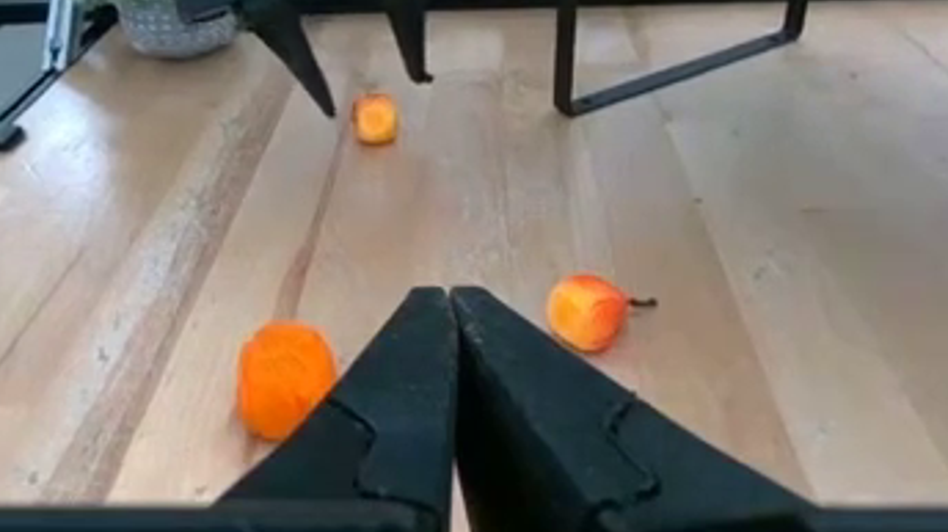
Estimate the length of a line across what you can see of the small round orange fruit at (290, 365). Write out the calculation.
True size ≈ 4.0 cm
Opposite edges: (241, 416), (320, 336)
Size in pixels = √((320 - 241)² + (416 - 336)²) = 112 px
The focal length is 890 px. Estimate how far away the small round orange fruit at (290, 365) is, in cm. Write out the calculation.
Distance from the camera = focal length × true size / size in pixels = 890 × 4.0 / 112 = 31.8 cm
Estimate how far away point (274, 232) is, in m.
0.449
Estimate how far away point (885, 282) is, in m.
0.377
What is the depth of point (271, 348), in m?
0.325
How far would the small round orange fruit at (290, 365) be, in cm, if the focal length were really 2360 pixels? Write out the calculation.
Distance from the camera = focal length × true size / size in pixels = 2360 × 4.0 / 112 = 84.3 cm
